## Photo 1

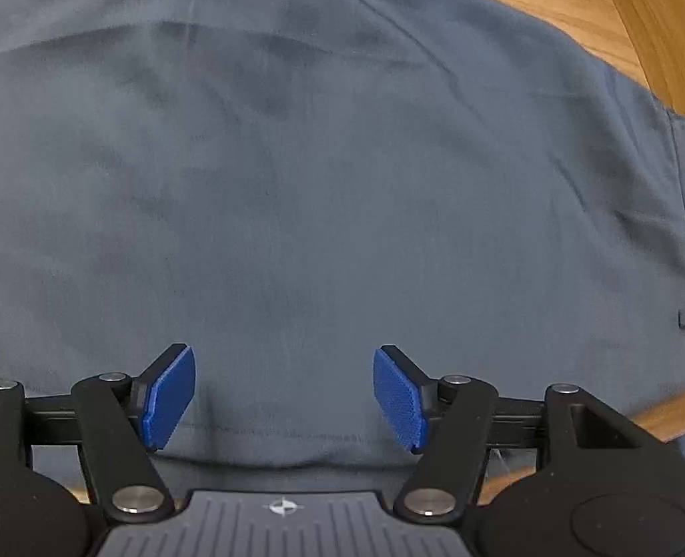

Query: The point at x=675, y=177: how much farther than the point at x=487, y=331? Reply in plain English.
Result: 65mm more distance.
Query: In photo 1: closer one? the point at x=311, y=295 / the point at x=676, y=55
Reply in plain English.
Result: The nearer one is the point at x=311, y=295.
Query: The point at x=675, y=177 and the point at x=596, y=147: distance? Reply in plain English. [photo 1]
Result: 81mm
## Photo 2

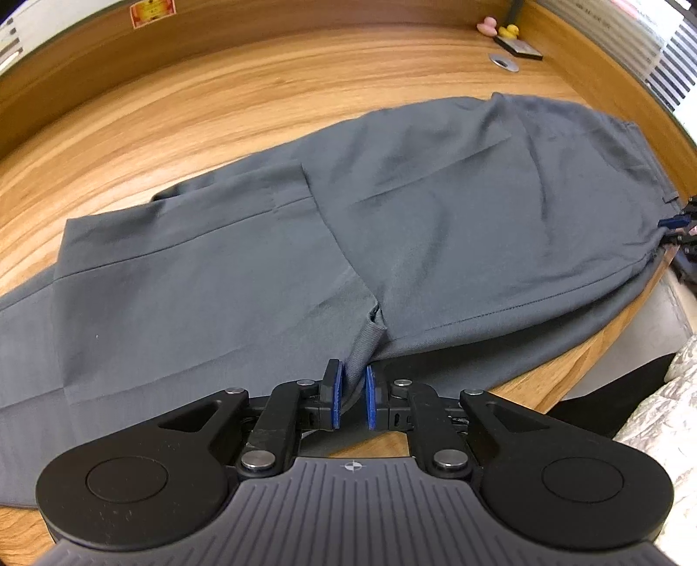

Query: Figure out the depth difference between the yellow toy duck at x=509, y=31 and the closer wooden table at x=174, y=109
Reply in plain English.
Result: Roughly 162mm farther from the camera.
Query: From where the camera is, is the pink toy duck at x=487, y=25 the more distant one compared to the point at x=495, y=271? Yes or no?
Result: Yes
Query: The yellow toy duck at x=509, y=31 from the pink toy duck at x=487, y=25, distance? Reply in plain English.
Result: approx 57mm
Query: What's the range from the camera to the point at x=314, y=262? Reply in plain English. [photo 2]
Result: Its depth is about 228mm.
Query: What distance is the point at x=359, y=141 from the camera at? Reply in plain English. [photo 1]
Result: Depth: 236mm.
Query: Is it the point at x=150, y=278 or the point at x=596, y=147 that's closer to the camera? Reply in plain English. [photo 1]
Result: The point at x=150, y=278, by the look of it.
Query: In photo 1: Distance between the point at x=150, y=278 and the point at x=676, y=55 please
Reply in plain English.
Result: Straight line: 477mm.
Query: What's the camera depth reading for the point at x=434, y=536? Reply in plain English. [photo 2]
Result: Estimated at 41mm.
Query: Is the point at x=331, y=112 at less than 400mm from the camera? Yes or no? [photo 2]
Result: Yes
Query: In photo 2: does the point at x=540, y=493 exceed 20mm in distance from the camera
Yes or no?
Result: Yes
